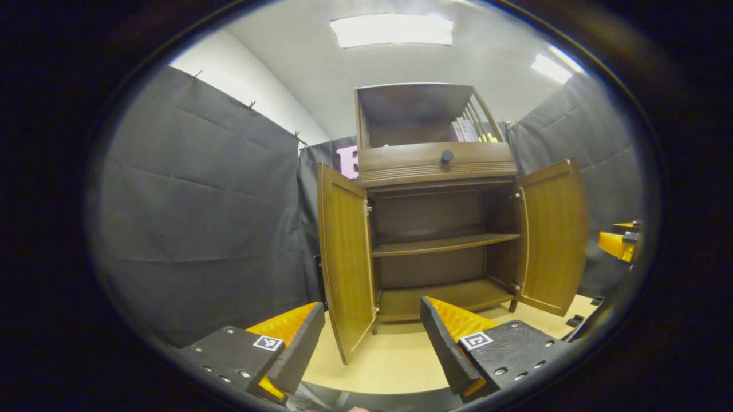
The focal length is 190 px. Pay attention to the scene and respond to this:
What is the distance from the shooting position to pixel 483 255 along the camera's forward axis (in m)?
0.807

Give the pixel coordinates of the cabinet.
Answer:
[438, 166]

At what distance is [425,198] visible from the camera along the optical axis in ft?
2.811

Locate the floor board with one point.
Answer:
(441, 294)

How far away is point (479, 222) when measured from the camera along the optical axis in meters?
0.805

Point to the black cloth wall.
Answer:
(200, 217)

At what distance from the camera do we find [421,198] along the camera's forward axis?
33.85 inches

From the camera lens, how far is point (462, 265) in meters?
0.819
